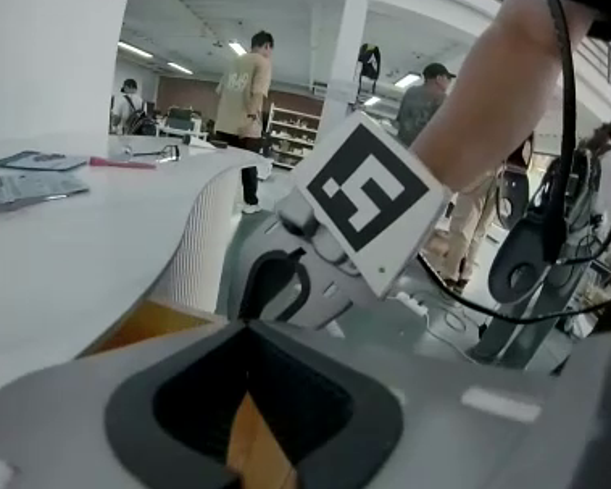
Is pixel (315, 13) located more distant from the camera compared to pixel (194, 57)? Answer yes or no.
No

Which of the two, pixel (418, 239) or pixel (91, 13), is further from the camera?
Pixel (91, 13)

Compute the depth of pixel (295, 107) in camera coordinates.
4.7 m

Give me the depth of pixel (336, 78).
2.0 m

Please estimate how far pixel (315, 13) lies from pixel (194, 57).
2.8 m

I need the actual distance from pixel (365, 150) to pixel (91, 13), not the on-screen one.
0.9 m

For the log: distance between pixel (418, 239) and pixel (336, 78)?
2.4 m

